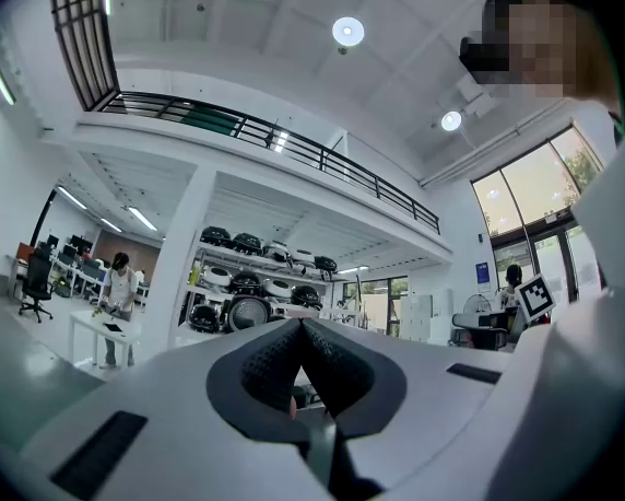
<question>How far does the camera sit from the spot at x=144, y=198? Measure in metres. Leave out the unit.</question>
<answer>2.45</answer>
<question>How far does the camera sit from the spot at x=348, y=132? Measure in metres. Leave out the unit.</question>
<answer>3.46</answer>
<question>How far does the camera sit from the spot at x=378, y=166? Measure in metres. Leave out the unit.</question>
<answer>3.73</answer>
<question>How far does the camera sit from the spot at x=400, y=149? Measure in metres. Leave out the unit.</question>
<answer>4.15</answer>
<question>How far does the camera sit from the spot at x=325, y=267? Measure in metres. Leave out the unit.</question>
<answer>2.02</answer>
<question>How far does the camera sit from the spot at x=416, y=211? Measure in metres. Leave out the unit.</question>
<answer>3.76</answer>
